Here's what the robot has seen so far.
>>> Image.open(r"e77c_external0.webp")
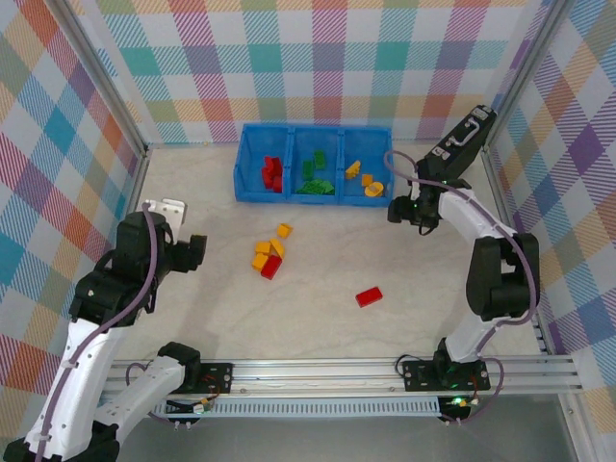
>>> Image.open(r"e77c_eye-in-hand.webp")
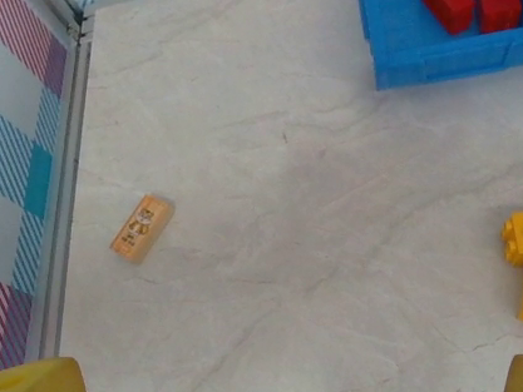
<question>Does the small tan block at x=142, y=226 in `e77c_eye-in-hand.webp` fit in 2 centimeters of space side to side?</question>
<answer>No.</answer>
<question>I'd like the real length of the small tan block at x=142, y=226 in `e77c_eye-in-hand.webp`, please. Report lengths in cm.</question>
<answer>6.3 centimeters.</answer>
